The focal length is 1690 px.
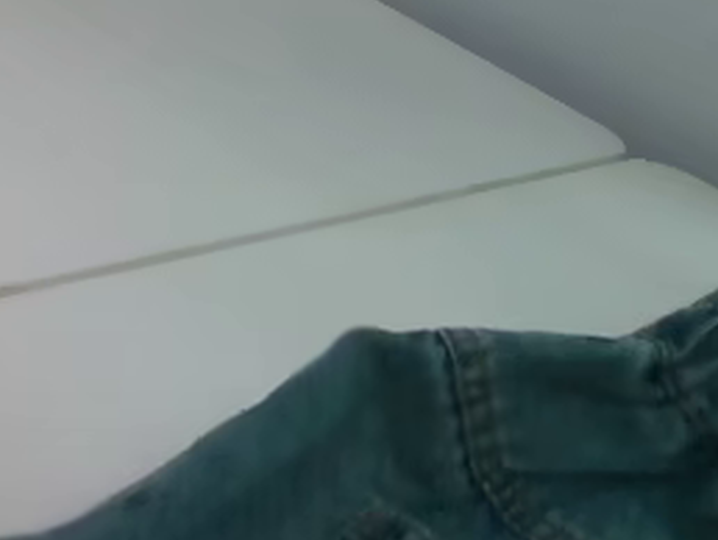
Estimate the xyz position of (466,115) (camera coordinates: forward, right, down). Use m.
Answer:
(0.820, 0.052, -0.075)

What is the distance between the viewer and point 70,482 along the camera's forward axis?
1.423 feet

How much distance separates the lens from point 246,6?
0.86 m

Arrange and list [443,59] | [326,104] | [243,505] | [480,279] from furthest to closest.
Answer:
[443,59] > [326,104] > [480,279] > [243,505]

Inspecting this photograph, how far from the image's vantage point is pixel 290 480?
417 millimetres

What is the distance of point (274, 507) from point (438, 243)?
0.869 ft

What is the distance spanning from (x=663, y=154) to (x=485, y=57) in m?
0.12

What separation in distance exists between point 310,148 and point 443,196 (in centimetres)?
5.9

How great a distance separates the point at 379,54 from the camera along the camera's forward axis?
863 mm

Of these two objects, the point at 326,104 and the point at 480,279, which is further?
the point at 326,104

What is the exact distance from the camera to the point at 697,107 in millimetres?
894

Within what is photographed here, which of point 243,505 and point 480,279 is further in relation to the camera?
point 480,279

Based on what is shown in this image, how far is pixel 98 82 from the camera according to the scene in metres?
0.69

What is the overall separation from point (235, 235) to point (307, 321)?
0.191 feet

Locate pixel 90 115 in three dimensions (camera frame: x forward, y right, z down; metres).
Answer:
(0.659, -0.103, -0.060)

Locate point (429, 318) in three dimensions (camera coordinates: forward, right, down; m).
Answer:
(0.594, 0.025, 0.017)

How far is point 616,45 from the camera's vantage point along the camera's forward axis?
90.9 centimetres

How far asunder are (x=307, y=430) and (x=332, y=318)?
0.459 ft

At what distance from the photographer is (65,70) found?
0.69 m

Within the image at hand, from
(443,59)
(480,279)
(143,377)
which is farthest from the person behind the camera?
(443,59)

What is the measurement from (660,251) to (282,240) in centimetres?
20.3

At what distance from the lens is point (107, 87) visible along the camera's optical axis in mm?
692
